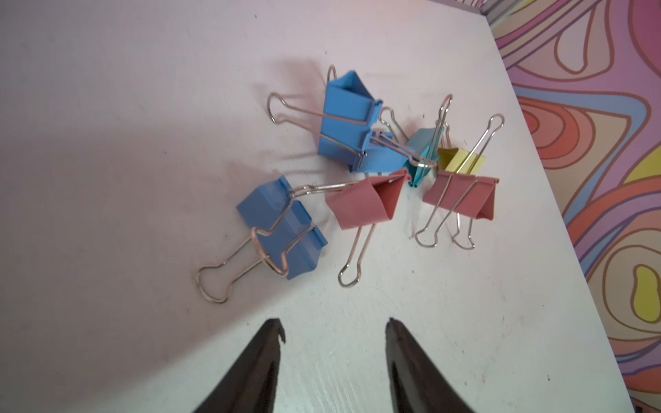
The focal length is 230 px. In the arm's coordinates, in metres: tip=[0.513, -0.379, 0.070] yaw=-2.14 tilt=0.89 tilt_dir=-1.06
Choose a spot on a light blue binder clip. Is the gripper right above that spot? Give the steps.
Light blue binder clip: pixel (349, 144)
Spot straight below the gripper: (288, 316)
Gap right in the picture ~ 0.026 m
Gap up in the picture ~ 0.100 m
Picture right, in the arm's axes = (cos(yaw), sin(yaw)) = (cos(-2.14), sin(-2.14)) = (-0.539, -0.842)
Picture up, in the arm's axes = (-sin(yaw), cos(yaw)) = (0.842, -0.539)
Move = gap right * picture right + gap up * picture up = 0.026 * (-0.539, -0.842) + 0.100 * (0.842, -0.539) = (0.070, -0.076) m
Goal = tip + move = (0.513, -0.379) + (0.070, -0.076) = (0.583, -0.455) m
Length of the move = sqrt(0.070**2 + (-0.076)**2) = 0.103 m
Lined up (within 0.02 m)? 0.103 >= 0.02, so no
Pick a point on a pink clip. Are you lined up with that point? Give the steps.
Pink clip: pixel (366, 204)
Spot straight below the gripper: (288, 316)
Gap right in the picture ~ 0.025 m
Gap up in the picture ~ 0.058 m
Picture right, in the arm's axes = (cos(yaw), sin(yaw)) = (cos(-2.14), sin(-2.14)) = (-0.539, -0.842)
Picture up, in the arm's axes = (-sin(yaw), cos(yaw)) = (0.842, -0.539)
Move = gap right * picture right + gap up * picture up = 0.025 * (-0.539, -0.842) + 0.058 * (0.842, -0.539) = (0.035, -0.052) m
Goal = tip + move = (0.513, -0.379) + (0.035, -0.052) = (0.548, -0.431) m
Length of the move = sqrt(0.035**2 + (-0.052)**2) = 0.063 m
Lined up (within 0.02 m)? 0.063 >= 0.02, so no
